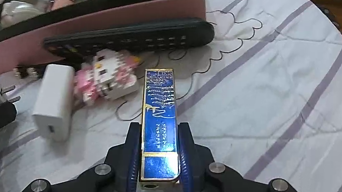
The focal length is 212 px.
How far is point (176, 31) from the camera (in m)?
0.16
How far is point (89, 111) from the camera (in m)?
0.16
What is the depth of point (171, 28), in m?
0.16
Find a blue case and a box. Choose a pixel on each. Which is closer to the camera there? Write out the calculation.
Blue case: at (159, 116), depth ≈ 11.3 cm
Box: at (93, 20), depth ≈ 17.3 cm
Comparison: 11.3 < 17.3
Closer to the camera: blue case
